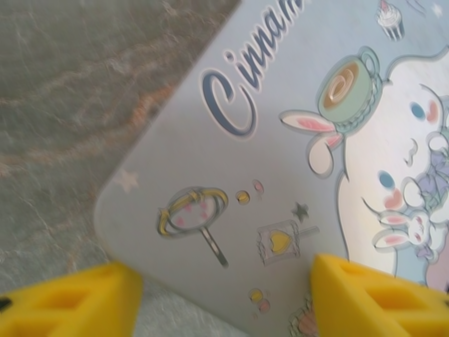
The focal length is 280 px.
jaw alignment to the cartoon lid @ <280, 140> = Right 0.7 inches, then up 1.6 inches.
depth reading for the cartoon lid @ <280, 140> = 3.6 inches.
